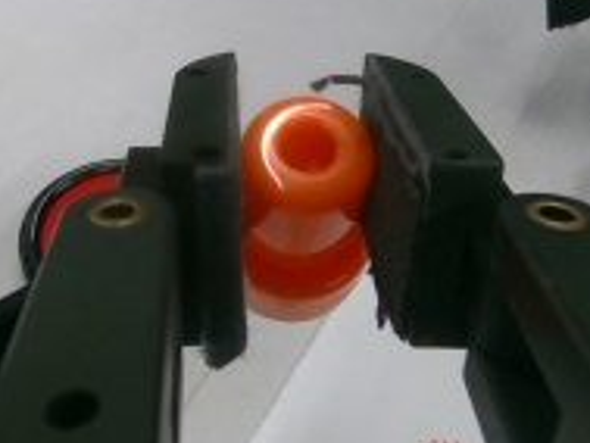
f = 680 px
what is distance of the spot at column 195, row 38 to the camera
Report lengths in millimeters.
About 313 millimeters

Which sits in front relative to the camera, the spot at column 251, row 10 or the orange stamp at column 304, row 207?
The orange stamp at column 304, row 207

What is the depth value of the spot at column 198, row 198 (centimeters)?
About 8.1 centimeters

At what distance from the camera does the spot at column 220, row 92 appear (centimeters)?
About 9.9 centimeters

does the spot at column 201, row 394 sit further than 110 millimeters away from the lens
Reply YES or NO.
YES

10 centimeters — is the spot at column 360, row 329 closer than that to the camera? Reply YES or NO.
NO

